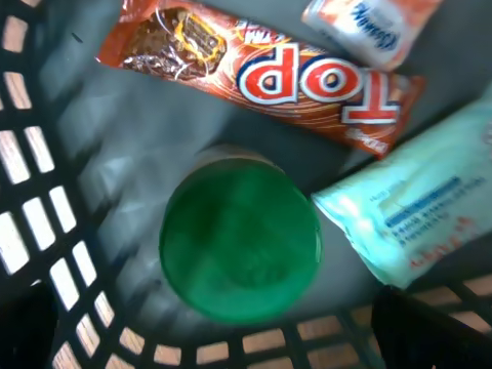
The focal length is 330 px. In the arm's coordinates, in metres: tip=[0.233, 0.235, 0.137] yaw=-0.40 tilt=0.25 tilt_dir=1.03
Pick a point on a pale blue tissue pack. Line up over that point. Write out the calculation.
Pale blue tissue pack: pixel (437, 195)
Spot straight below the gripper: (207, 255)
Gap right in the picture ≈ 0.134 m
Gap up in the picture ≈ 0.009 m
Picture right, in the arm's axes = (cos(yaw), sin(yaw)) = (cos(-0.40), sin(-0.40)) = (0.921, -0.389)
Picture up, in the arm's axes = (-sin(yaw), cos(yaw)) = (0.389, 0.921)
Move = gap right × picture right + gap up × picture up = 0.134 × (0.921, -0.389) + 0.009 × (0.389, 0.921) = (0.127, -0.044) m
Goal = tip + move = (0.233, 0.235) + (0.127, -0.044) = (0.360, 0.191) m
Distance to move = √(0.127² + (-0.044)²) = 0.134 m
Already lined up (within 0.02 m)? 0.134 ≥ 0.02, so no
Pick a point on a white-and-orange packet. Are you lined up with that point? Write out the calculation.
White-and-orange packet: pixel (364, 25)
Spot straight below the gripper: (207, 255)
Gap right in the picture ≈ 0.082 m
Gap up in the picture ≈ 0.099 m
Picture right, in the arm's axes = (cos(yaw), sin(yaw)) = (cos(-0.40), sin(-0.40)) = (0.921, -0.389)
Picture up, in the arm's axes = (-sin(yaw), cos(yaw)) = (0.389, 0.921)
Move = gap right × picture right + gap up × picture up = 0.082 × (0.921, -0.389) + 0.099 × (0.389, 0.921) = (0.114, 0.059) m
Goal = tip + move = (0.233, 0.235) + (0.114, 0.059) = (0.347, 0.294) m
Distance to move = √(0.114² + 0.059²) = 0.128 m
Lined up (within 0.02 m)? 0.128 ≥ 0.02, so no
